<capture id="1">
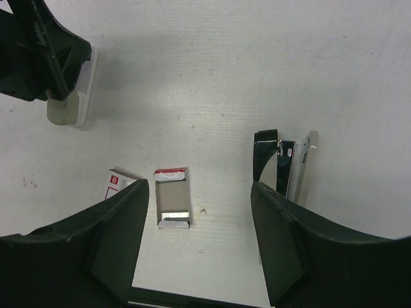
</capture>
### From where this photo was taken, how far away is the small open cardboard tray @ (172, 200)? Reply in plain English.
Around 30.5 cm.

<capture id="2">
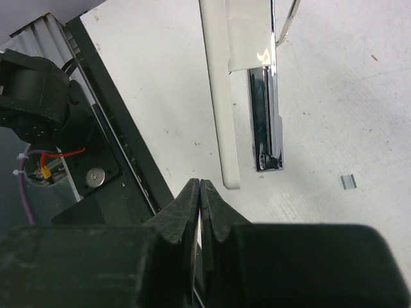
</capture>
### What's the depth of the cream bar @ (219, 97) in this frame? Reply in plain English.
About 10.9 cm.

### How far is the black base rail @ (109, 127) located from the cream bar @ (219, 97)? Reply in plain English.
Somewhere around 32.7 cm.

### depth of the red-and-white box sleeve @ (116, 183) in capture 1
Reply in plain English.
30.6 cm from the camera.

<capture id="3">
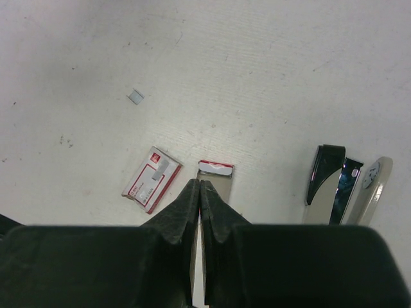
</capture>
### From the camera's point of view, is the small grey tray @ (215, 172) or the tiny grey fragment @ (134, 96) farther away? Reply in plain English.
the tiny grey fragment

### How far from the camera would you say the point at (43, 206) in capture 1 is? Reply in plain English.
Somewhere near 33.4 cm.

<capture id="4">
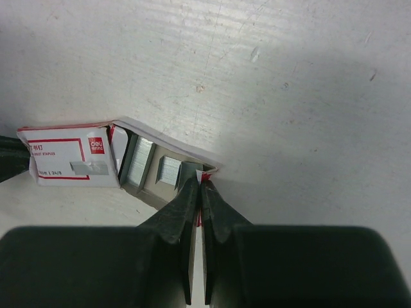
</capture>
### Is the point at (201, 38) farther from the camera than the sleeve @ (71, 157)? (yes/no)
no

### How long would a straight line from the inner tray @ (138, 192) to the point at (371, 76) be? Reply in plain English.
approx 14.0 cm

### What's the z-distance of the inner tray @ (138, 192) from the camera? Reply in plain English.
Estimated at 16.1 cm.

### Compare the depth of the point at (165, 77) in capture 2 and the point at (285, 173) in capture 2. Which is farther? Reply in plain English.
The point at (165, 77) in capture 2, it's more distant.

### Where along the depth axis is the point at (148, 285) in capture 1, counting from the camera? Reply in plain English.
Maybe 31.2 cm.

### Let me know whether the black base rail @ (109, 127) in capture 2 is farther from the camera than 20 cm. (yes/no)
yes

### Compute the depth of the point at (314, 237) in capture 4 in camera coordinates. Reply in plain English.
Maybe 3.3 cm.

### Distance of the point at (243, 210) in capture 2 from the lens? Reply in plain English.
I'd say 32.1 cm.

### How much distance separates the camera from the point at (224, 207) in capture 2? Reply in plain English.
Maybe 9.9 cm.

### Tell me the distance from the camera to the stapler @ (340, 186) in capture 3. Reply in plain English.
23.7 cm.

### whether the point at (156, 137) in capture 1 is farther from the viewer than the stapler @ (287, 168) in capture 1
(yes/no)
yes

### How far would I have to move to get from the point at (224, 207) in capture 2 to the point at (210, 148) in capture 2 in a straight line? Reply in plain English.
Roughly 25.8 cm.

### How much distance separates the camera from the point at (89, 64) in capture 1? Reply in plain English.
Approximately 32.0 cm.

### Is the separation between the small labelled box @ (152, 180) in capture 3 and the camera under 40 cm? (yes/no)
yes

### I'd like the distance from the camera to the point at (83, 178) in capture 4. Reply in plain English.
Maybe 15.8 cm.

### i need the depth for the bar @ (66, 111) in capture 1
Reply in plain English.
29.2 cm, roughly.

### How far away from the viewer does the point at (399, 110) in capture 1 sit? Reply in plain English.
Roughly 26.9 cm.

